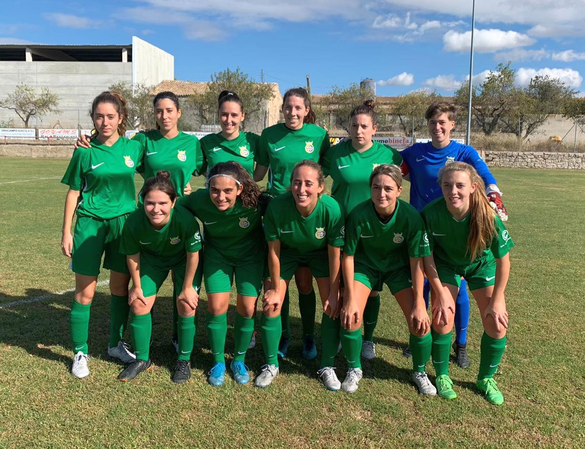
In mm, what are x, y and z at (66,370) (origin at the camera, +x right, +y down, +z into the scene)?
(-1562, 1014, 3322)

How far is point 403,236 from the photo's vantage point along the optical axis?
311 cm

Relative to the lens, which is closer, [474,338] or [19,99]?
[474,338]

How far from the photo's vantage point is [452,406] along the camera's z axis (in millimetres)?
2943

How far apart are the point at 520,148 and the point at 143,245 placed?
28553mm

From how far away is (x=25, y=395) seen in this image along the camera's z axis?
2977mm

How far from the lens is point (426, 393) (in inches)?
121

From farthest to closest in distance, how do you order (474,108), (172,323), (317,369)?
(474,108) → (172,323) → (317,369)

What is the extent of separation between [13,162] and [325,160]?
75.7 feet

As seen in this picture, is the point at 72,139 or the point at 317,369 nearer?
the point at 317,369

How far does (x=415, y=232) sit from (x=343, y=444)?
1.33m

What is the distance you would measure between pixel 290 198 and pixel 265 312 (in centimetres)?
78

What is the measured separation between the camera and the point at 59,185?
551 inches

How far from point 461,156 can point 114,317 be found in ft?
9.35

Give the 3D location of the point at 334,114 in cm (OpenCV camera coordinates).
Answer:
(384, -997, 4344)

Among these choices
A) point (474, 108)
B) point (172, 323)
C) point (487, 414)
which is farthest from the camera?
point (474, 108)

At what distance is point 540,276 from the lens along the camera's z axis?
580 centimetres

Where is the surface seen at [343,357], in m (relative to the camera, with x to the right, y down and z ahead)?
(0.39, 1.02, 3.70)

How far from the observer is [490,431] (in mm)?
2684

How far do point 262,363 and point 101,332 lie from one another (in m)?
1.48

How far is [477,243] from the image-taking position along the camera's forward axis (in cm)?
299

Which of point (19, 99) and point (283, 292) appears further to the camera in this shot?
point (19, 99)

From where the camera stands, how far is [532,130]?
3694 centimetres
